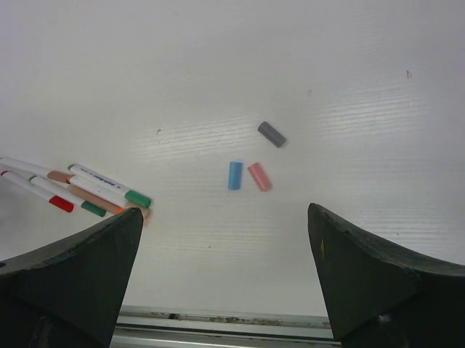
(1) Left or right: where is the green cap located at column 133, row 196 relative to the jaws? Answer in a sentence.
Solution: To bring the tool in line with the green cap located at column 133, row 196, nudge it left.
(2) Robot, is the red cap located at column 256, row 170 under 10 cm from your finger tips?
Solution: no
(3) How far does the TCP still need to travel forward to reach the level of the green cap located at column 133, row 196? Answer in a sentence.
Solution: In the pointing direction, the distance still to close between the jaws and the green cap located at column 133, row 196 is 12.3 cm.
